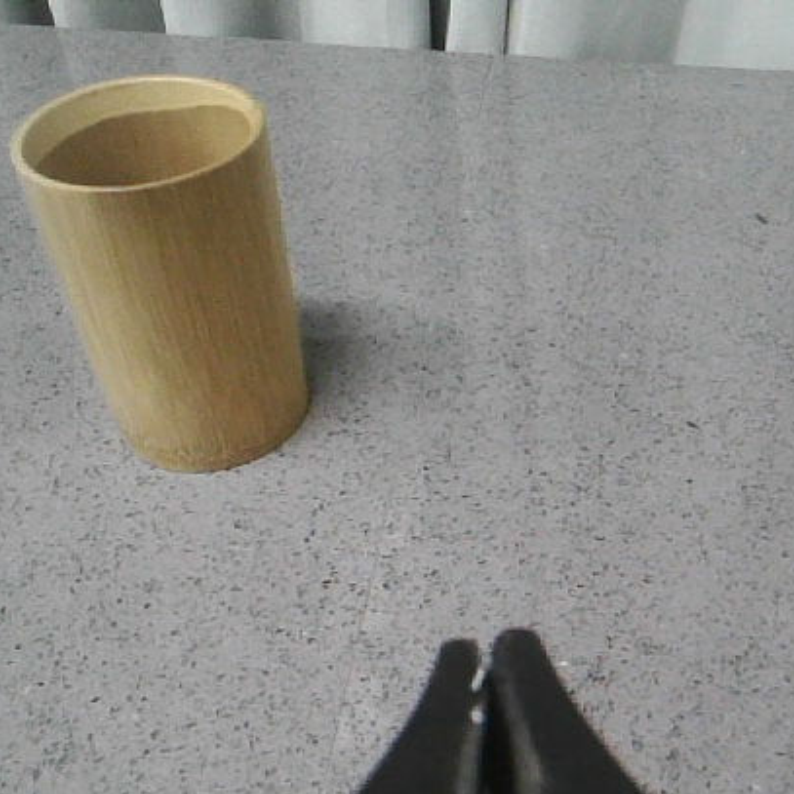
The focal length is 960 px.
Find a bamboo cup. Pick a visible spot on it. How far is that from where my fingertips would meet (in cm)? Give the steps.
Where the fingertips would meet: pixel (512, 708), depth ~ 11.7 cm
Bamboo cup: pixel (149, 293), depth ~ 31.9 cm
Forward = object depth - fingertip depth = 31.9 - 11.7 = 20.2 cm
Right of the fingertips ~ -11.5 cm
Down from the fingertips ~ -8.2 cm
Distance = sqrt(forward**2 + right**2 + down**2) = sqrt(20.2**2 + (-11.5)**2 + (-8.2)**2) = 24.6 cm
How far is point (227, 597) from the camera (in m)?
0.343
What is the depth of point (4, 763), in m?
0.299
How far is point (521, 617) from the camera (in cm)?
33.9
